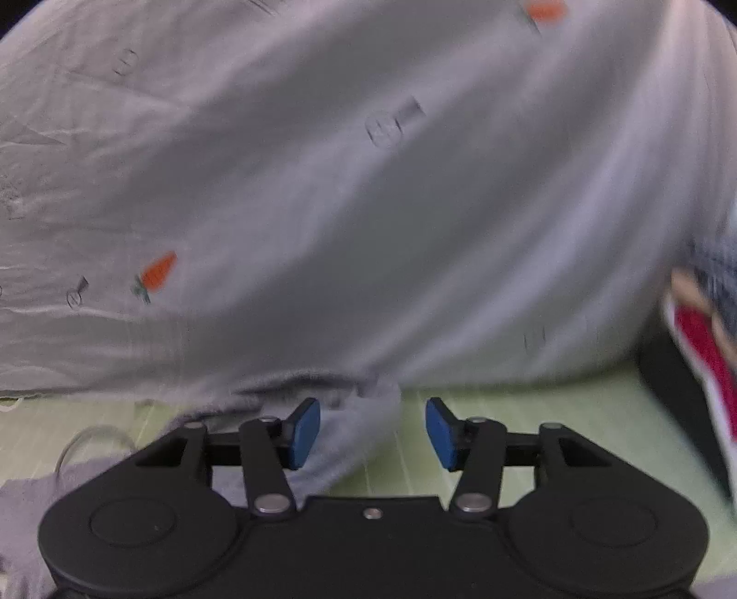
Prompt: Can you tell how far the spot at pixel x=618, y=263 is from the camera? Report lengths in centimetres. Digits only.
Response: 31.2

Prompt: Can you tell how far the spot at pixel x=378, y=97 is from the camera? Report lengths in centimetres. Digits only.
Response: 21.3

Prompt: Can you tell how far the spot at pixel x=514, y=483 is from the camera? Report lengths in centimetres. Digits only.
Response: 30.3

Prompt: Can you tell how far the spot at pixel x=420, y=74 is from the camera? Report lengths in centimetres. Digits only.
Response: 20.7

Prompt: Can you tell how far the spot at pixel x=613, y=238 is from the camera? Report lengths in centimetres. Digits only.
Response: 29.1

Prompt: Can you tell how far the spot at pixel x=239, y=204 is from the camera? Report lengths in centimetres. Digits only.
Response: 24.5

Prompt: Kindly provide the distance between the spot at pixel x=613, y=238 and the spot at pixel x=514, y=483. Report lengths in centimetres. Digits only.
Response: 27.2

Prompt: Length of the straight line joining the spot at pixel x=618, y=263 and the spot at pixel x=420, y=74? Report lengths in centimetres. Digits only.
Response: 28.5

